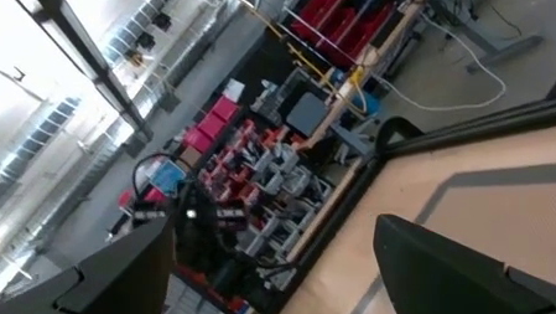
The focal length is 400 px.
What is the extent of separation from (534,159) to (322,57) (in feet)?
16.309

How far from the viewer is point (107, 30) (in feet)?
13.055

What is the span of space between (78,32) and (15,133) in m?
1.855

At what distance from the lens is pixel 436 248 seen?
85mm

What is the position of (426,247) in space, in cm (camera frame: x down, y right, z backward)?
(1.9, 3.0, -8.6)

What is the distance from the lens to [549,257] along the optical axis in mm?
345

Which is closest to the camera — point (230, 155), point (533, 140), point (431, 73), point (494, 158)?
point (533, 140)

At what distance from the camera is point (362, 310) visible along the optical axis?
0.520 m

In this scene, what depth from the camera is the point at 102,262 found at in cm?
7.1

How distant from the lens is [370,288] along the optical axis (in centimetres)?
54.1

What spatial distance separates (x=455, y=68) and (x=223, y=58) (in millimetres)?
2690

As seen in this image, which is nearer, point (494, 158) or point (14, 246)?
point (494, 158)

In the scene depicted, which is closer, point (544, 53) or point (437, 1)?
point (544, 53)

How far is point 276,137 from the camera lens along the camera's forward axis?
2605mm

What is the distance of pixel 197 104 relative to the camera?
504.1 cm

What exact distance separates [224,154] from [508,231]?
2.119 meters

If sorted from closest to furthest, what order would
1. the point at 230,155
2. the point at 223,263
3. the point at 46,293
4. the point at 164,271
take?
the point at 46,293
the point at 164,271
the point at 223,263
the point at 230,155

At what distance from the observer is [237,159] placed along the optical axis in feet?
8.114

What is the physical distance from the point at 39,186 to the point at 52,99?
1.109 metres

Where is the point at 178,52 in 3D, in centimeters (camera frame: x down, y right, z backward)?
(-127.7, -122.6, -481.6)

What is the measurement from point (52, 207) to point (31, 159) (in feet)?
2.493

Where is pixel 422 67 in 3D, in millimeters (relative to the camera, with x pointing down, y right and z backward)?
(-1011, 1624, -4748)

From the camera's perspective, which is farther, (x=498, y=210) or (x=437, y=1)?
(x=437, y=1)
